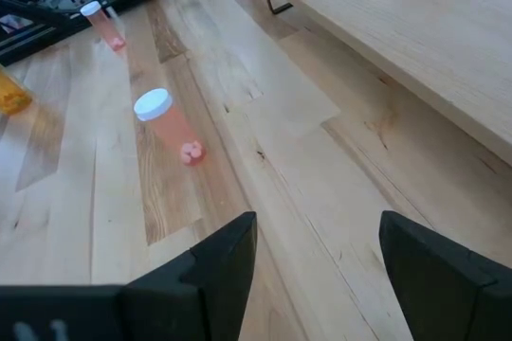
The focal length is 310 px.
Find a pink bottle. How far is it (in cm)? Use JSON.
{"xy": [156, 112], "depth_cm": 21.6}
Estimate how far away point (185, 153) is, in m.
0.257
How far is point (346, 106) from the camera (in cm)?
25.2
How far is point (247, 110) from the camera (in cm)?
28.5
